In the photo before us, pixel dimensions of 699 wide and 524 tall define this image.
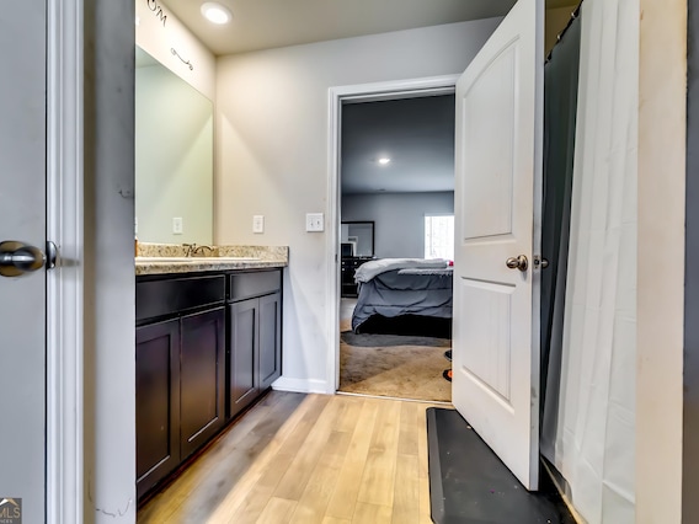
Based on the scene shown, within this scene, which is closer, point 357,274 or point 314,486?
point 314,486

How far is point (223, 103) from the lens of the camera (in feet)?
7.50

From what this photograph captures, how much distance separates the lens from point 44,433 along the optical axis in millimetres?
614

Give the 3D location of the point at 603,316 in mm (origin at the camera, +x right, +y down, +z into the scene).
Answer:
(787, 170, 1080)

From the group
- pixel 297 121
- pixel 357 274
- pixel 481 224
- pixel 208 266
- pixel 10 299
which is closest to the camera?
pixel 10 299

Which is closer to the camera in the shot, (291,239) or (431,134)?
(291,239)

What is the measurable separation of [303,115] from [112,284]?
5.76 ft

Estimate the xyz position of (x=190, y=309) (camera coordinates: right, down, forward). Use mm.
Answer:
(-619, 183, 1286)

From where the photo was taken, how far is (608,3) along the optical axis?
1.11 meters

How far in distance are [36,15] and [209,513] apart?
1.40 meters

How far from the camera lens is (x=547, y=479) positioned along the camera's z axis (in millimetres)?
1358

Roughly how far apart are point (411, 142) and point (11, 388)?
14.8ft

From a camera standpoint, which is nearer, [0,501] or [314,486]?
[0,501]

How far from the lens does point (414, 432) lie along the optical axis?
1.71 meters

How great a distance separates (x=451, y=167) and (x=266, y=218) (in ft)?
14.2

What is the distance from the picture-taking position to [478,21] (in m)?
1.96

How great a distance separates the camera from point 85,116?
68 centimetres

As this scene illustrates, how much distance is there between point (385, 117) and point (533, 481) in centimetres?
340

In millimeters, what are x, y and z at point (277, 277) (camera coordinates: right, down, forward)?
(-465, 98, 2150)

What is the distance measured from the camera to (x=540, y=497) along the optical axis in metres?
1.25

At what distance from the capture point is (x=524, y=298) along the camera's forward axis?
1.33 m

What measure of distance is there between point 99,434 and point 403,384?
6.24ft

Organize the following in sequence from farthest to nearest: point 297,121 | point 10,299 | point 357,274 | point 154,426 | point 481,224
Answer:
point 357,274, point 297,121, point 481,224, point 154,426, point 10,299
